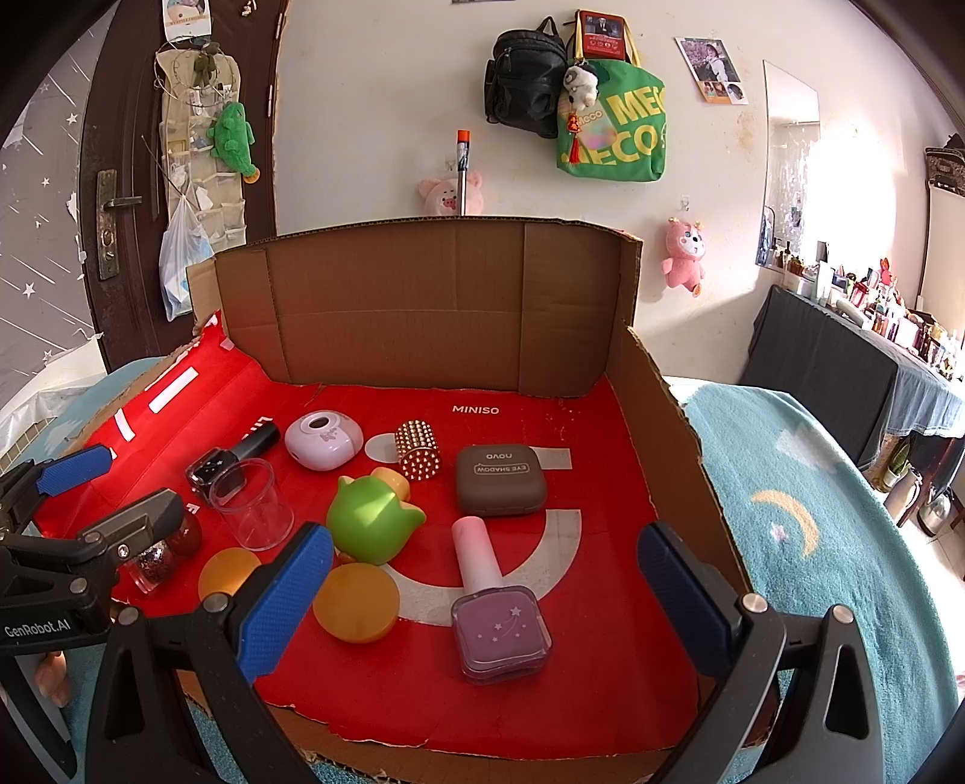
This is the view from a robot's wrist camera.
<question>After rotating the image 180 degrees, would the pink nail polish bottle at <504, 641> be shown lower than the green toy at <370, 523>?</question>
<answer>No</answer>
<question>A graduated filter darkens the photo progressively toward its top edge. Which of the brown compact at <500, 480> or the orange disc at <356, 602> gets darkened more?</question>
<answer>The brown compact</answer>
<question>If you ran a tape measure from the lens to each object, which of the pink nail polish bottle at <504, 641> or the brown compact at <500, 480> would give the smaller reading?</question>
<answer>The pink nail polish bottle</answer>
